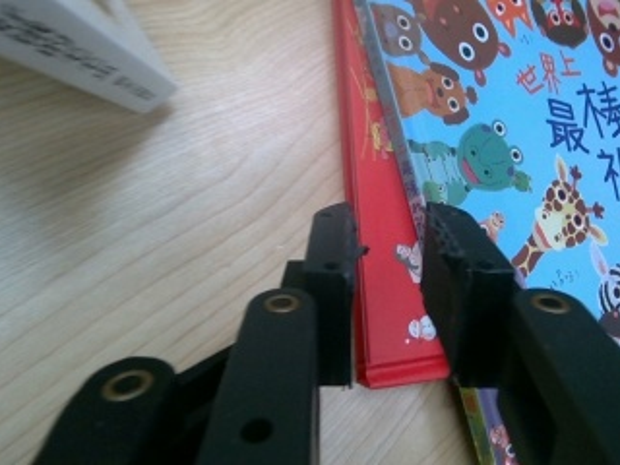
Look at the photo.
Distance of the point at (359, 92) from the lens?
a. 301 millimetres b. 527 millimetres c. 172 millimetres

c. 172 millimetres

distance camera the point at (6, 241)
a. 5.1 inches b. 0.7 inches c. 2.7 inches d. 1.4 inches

a. 5.1 inches

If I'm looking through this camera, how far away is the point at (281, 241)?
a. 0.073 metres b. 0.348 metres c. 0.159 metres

c. 0.159 metres

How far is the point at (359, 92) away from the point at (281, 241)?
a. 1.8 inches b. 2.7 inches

b. 2.7 inches

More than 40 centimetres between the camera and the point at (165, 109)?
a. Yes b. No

b. No

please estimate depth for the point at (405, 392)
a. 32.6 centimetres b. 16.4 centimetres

b. 16.4 centimetres

